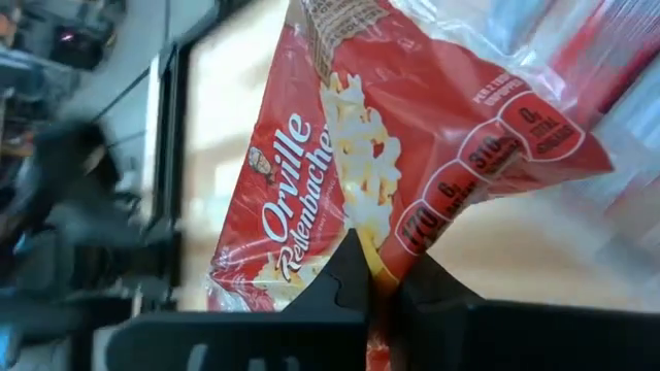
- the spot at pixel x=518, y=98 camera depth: 0.08 m.
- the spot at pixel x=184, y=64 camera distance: 0.61 m.
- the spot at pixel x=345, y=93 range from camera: 0.10 m.
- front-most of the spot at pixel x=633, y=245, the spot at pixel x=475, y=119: The spot at pixel x=475, y=119.
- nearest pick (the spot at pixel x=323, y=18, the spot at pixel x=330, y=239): The spot at pixel x=323, y=18.
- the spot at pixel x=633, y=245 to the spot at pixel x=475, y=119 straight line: 0.16 m.
